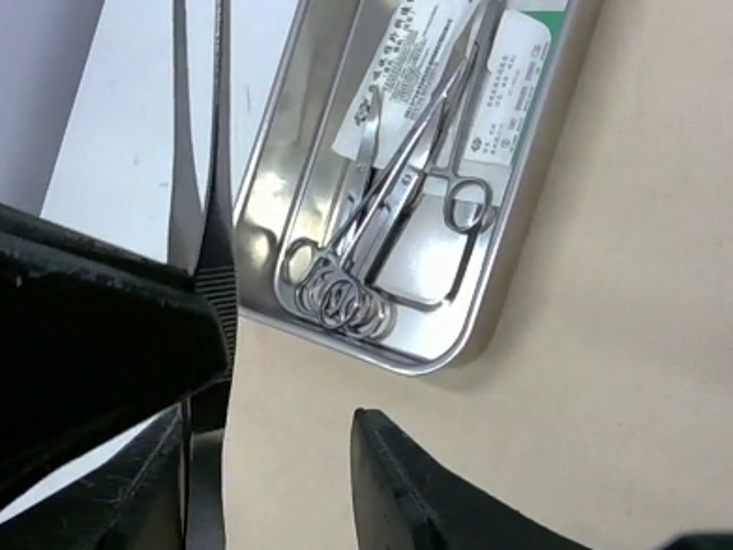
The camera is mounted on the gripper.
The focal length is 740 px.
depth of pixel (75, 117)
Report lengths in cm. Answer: Roughly 58.9 centimeters.
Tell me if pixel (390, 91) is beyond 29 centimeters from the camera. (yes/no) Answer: Yes.
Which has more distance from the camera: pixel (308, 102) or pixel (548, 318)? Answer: Pixel (308, 102).
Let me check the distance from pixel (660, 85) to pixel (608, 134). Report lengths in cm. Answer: Roughly 3.0 centimeters.
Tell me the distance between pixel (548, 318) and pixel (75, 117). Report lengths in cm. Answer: Roughly 42.3 centimeters.
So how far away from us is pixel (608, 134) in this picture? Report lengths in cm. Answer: Roughly 36.6 centimeters.
